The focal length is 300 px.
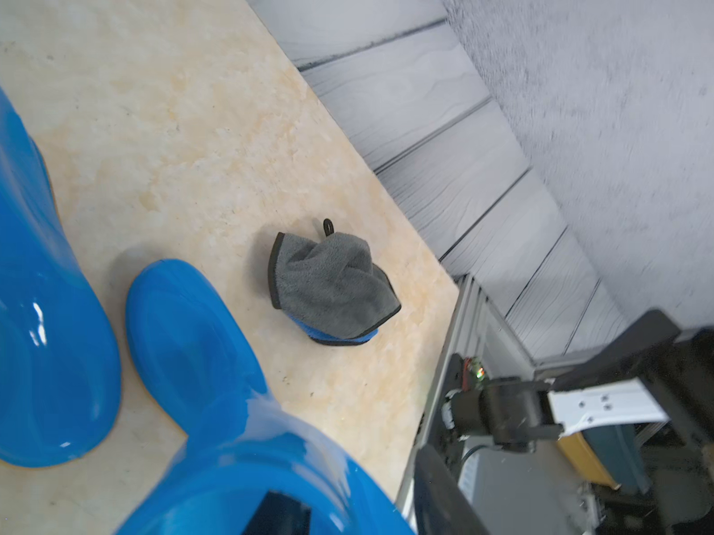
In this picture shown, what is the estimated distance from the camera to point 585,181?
517mm

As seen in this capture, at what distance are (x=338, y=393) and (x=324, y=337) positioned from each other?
0.066 meters

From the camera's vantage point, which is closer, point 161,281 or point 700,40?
point 161,281

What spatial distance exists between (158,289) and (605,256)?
705mm

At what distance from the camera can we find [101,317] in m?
0.211

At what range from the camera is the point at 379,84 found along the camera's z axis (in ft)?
1.712

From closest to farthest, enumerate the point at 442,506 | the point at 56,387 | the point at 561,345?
1. the point at 442,506
2. the point at 56,387
3. the point at 561,345

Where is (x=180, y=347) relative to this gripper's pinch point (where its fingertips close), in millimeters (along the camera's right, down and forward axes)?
(-141, 8, 145)

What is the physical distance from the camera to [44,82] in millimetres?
269

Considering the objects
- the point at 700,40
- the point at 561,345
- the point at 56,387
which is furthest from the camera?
the point at 561,345

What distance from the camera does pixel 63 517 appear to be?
0.191 metres

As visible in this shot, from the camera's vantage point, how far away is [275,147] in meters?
0.425

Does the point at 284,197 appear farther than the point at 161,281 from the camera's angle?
Yes

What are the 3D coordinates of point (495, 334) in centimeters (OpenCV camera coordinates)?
(30.1, 13.7, 65.5)

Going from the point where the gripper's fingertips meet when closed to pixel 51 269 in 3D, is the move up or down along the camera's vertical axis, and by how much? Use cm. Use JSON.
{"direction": "up", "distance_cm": 5.3}

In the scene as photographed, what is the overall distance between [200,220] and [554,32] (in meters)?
0.534

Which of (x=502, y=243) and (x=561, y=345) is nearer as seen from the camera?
(x=502, y=243)

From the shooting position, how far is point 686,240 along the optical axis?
0.500 meters

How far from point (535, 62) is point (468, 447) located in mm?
567

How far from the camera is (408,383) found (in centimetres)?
44.6

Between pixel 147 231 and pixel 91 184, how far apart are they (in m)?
0.055

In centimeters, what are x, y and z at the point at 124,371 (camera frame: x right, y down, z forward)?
(-19.0, 8.0, 23.8)

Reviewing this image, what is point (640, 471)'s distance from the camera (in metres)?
0.643

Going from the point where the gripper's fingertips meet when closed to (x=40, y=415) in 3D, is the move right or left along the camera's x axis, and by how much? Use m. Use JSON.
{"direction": "left", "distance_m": 0.188}

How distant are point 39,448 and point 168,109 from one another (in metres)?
0.316

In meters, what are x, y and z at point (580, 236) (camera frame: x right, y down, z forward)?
(0.414, -0.054, 0.566)

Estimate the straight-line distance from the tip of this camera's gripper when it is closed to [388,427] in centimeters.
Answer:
33.7
